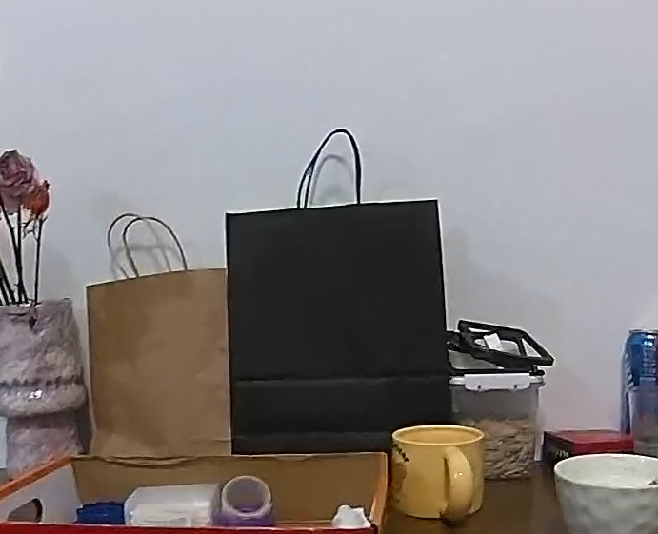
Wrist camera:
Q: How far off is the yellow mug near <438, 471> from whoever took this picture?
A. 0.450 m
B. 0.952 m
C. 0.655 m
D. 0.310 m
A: C.
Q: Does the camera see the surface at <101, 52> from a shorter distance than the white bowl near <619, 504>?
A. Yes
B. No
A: B.
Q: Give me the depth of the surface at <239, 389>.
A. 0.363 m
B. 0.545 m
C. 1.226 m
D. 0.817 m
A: D.
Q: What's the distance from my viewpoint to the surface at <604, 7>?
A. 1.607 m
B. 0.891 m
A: B.
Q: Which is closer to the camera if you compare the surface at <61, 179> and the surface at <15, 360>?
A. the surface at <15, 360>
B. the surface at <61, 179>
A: A.
